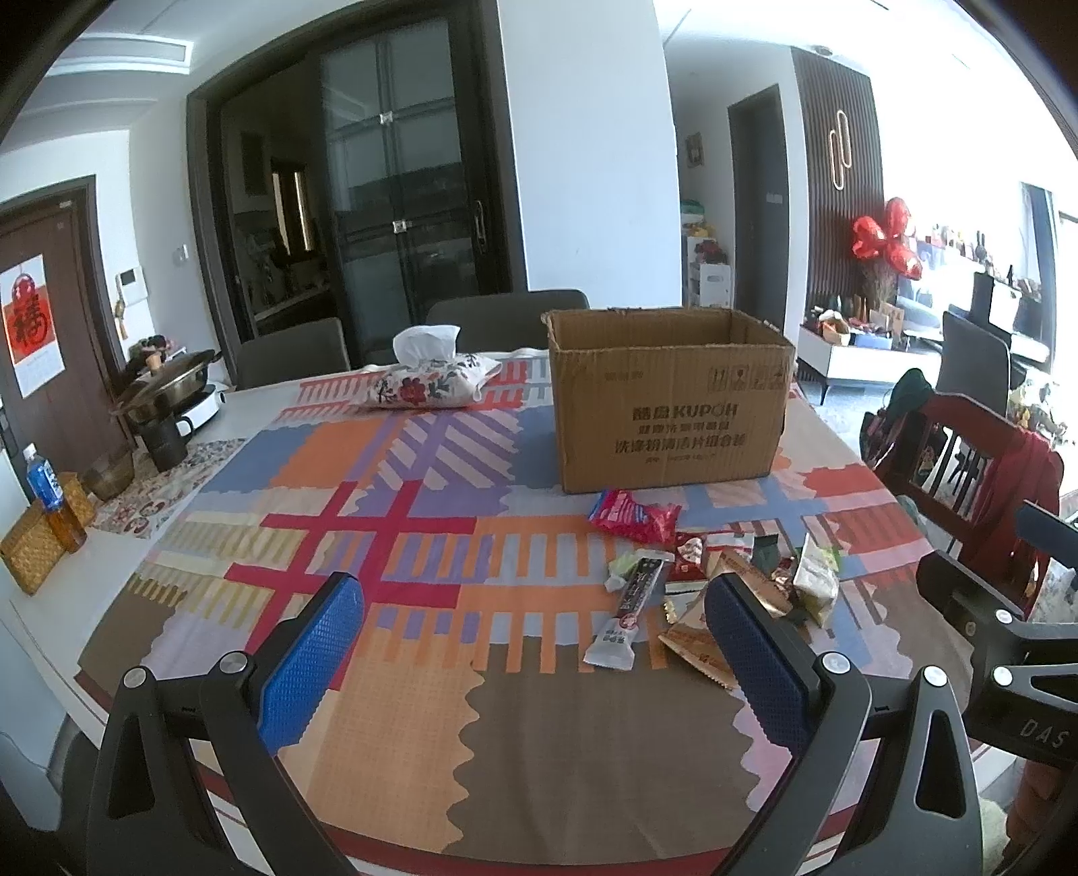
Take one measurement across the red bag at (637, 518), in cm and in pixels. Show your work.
Actual span ≈ 7.3 cm
Edge pixels: (594, 507), (675, 528)
Apparent span = √((675 − 594)² + (528 − 507)²) = 84 px
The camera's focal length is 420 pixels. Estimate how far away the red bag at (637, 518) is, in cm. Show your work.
Distance = focal length × actual span ÷ apparent span = 420 × 7.3 ÷ 84 = 36.5 cm
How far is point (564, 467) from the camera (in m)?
0.391
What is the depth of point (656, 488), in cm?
40.4
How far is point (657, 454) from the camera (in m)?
0.381
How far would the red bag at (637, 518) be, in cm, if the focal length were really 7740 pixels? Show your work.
Distance = focal length × actual span ÷ apparent span = 7740 × 7.3 ÷ 84 = 672.6 cm
